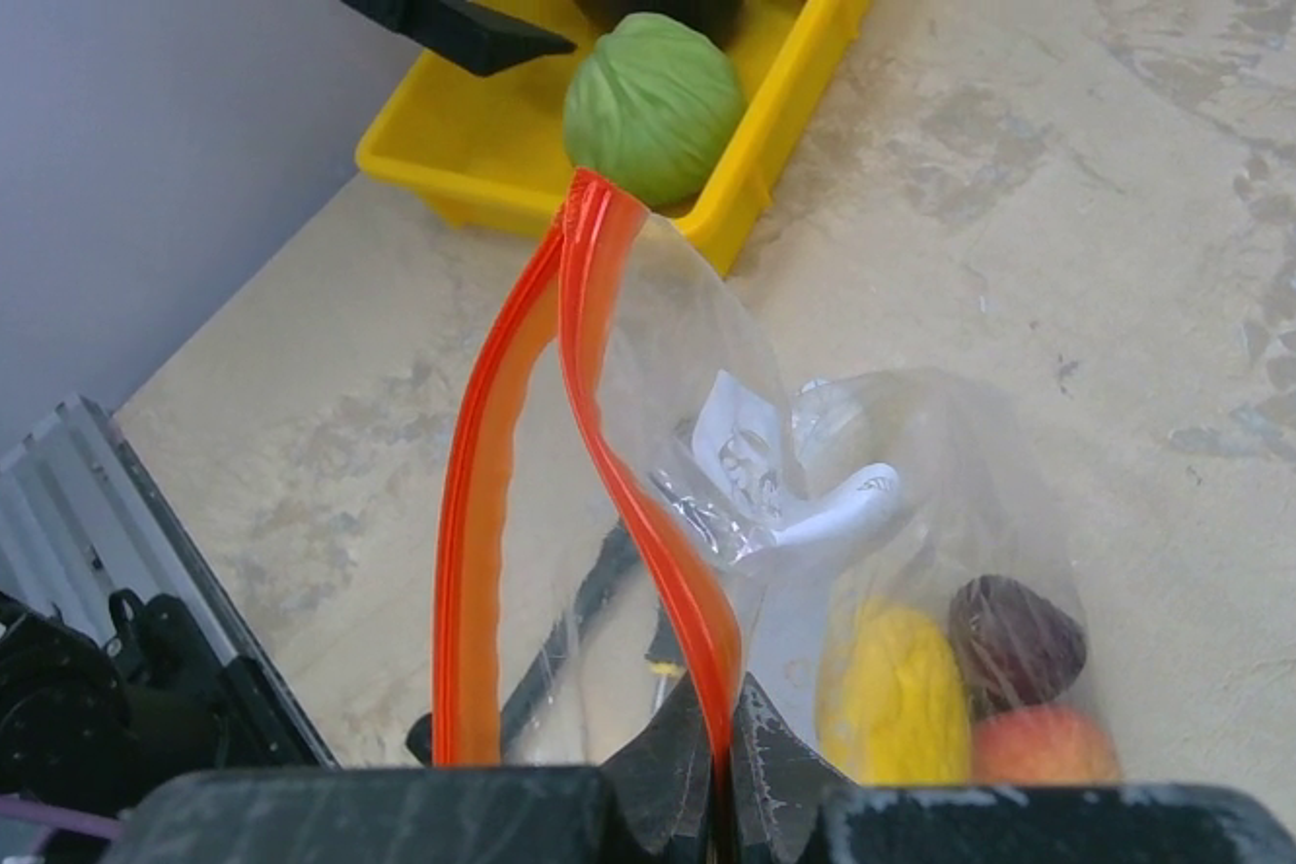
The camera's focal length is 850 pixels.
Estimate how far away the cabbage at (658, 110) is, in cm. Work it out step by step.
Real size: about 8.3 cm
Edges: (581, 68), (724, 146)
Size in pixels = sqrt((724 - 581)^2 + (146 - 68)^2) = 163 px
Depth = focal length * real size / size in pixels = 850 * 8.3 / 163 = 43.3 cm
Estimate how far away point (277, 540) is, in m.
0.482
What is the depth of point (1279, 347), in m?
0.361
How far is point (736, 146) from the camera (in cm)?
41.0
